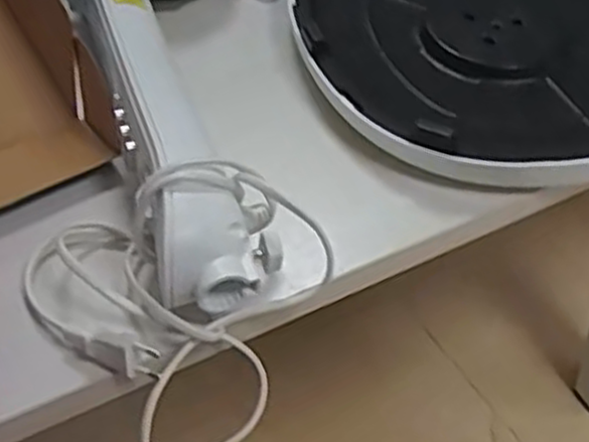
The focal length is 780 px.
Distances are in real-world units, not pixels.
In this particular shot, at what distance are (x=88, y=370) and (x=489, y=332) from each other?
101.2 cm

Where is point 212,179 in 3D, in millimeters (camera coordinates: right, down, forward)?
(-49, -26, 487)

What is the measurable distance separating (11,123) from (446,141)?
34.3 cm

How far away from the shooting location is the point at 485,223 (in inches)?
22.95

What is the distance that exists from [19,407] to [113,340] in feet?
0.21

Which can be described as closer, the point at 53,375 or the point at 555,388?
the point at 53,375

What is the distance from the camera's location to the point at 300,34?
661 mm

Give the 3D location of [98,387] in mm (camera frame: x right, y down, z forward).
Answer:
(-114, 97, 486)

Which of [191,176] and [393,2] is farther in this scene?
[393,2]

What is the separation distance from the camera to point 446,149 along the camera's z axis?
22.35 inches

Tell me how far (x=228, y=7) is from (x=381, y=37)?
0.15 meters

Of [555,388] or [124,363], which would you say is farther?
[555,388]

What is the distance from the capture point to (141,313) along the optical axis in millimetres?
495

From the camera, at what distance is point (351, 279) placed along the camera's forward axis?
542 mm

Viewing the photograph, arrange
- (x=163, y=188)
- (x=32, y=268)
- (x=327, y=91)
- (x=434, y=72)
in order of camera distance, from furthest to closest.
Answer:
(x=434, y=72), (x=327, y=91), (x=32, y=268), (x=163, y=188)

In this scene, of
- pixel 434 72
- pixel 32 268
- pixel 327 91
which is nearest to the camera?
pixel 32 268

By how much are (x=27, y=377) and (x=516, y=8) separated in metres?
0.53

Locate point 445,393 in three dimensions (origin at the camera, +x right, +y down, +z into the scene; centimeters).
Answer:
(25.9, 29.1, 133.9)

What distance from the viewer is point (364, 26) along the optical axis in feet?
2.42

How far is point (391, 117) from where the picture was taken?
57.9 cm

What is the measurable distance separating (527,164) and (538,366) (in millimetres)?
890

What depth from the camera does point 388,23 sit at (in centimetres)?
73.0

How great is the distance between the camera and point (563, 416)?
4.295 ft
